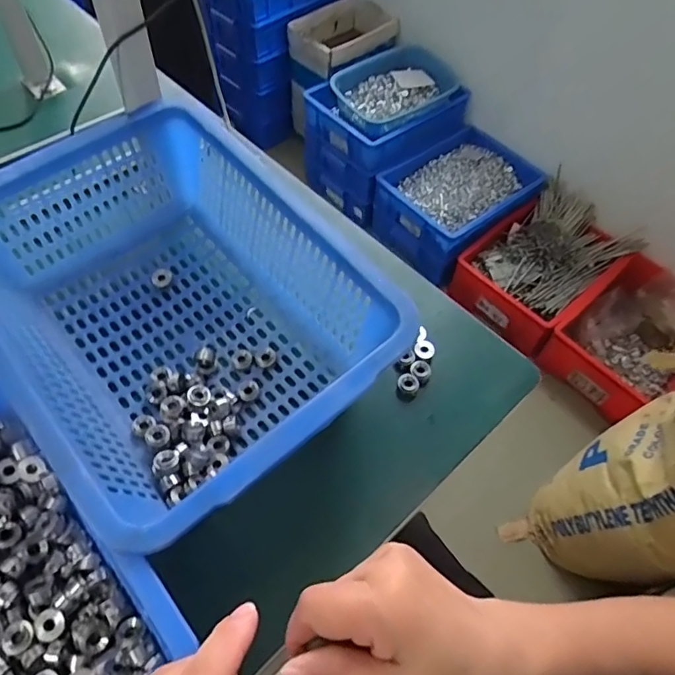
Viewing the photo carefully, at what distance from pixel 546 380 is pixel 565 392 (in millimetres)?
55

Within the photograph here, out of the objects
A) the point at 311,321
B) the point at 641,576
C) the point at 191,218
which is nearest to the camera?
the point at 311,321

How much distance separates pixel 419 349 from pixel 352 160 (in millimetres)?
1184

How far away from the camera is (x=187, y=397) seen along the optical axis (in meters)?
0.469

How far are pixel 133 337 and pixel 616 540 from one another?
35.53 inches

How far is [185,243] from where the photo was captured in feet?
1.884

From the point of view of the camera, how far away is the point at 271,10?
1.585m

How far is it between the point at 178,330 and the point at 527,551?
1.288 meters

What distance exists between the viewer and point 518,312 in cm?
138.6

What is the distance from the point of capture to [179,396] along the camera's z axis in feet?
1.544

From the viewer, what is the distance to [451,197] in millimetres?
1560

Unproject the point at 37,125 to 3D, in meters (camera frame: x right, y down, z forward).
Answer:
(-0.406, -0.287, 0.717)

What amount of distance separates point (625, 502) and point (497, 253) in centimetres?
79.9

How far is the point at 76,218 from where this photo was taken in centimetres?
52.1

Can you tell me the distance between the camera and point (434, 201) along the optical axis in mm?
1540

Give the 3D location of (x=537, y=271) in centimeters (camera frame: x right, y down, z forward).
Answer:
(55.3, -18.1, 146.5)

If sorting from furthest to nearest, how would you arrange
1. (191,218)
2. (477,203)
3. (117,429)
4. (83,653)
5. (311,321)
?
(477,203) > (191,218) > (311,321) > (117,429) > (83,653)

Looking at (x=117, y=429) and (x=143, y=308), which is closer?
(x=117, y=429)

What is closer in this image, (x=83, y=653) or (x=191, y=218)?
(x=83, y=653)

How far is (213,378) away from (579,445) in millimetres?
1171

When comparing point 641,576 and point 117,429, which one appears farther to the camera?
point 641,576

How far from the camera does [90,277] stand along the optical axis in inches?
21.60

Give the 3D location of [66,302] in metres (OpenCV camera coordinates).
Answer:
(-0.271, -0.035, 0.531)
